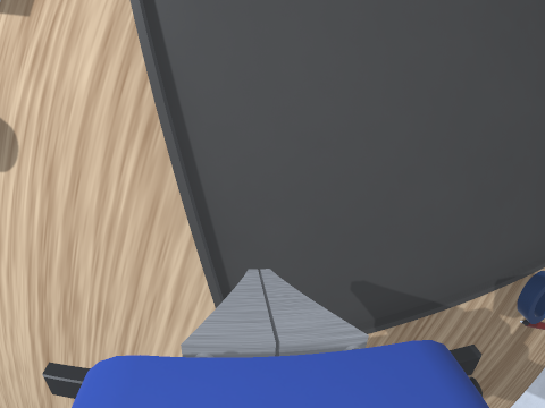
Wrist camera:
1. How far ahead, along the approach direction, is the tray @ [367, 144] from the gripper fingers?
0.062 m
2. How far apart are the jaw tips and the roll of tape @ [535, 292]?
0.268 m
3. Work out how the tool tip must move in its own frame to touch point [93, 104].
left 0.093 m, then up 0.070 m, then forward 0.069 m
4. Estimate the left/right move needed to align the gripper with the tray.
right 0.067 m
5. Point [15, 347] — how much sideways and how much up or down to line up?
left 0.218 m, then down 0.137 m
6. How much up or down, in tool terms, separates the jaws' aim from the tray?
up 0.046 m
